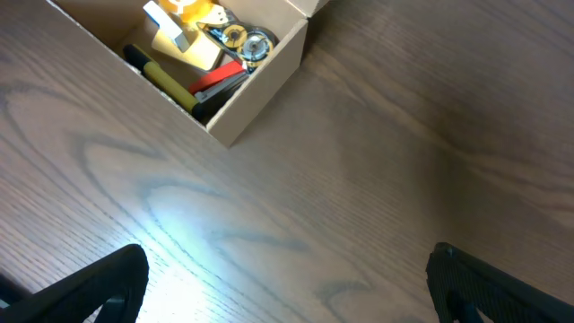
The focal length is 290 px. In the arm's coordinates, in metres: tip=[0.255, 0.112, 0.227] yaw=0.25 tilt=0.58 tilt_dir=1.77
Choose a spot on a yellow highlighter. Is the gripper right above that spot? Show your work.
Yellow highlighter: pixel (136, 56)
Spot straight below the gripper: (278, 223)
Error right in the image ~ -0.163 m
Error up in the image ~ 0.184 m
Image right, in the arm's axes = (cos(yaw), sin(yaw)) = (cos(0.25), sin(0.25)) = (0.969, 0.247)
Image up, in the arm's axes = (-sin(yaw), cos(yaw)) = (-0.247, 0.969)
Move = error right * image right + error up * image up = -0.163 * (0.969, 0.247) + 0.184 * (-0.247, 0.969) = (-0.203, 0.138) m
Goal = tip + move = (0.255, 0.112) + (-0.203, 0.138) = (0.052, 0.250) m
Length of the move = sqrt((-0.203)**2 + 0.138**2) = 0.245 m
Lined up (within 0.02 m)? 0.245 >= 0.02, so no
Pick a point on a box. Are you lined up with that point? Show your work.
Box: pixel (112, 19)
Spot straight below the gripper: (278, 223)
Error right in the image ~ -0.189 m
Error up in the image ~ 0.224 m
Image right, in the arm's axes = (cos(yaw), sin(yaw)) = (cos(0.25), sin(0.25)) = (0.969, 0.247)
Image up, in the arm's axes = (-sin(yaw), cos(yaw)) = (-0.247, 0.969)
Move = error right * image right + error up * image up = -0.189 * (0.969, 0.247) + 0.224 * (-0.247, 0.969) = (-0.238, 0.170) m
Goal = tip + move = (0.255, 0.112) + (-0.238, 0.170) = (0.017, 0.282) m
Length of the move = sqrt((-0.238)**2 + 0.170**2) = 0.292 m
Lined up (within 0.02 m)? 0.292 >= 0.02, so no
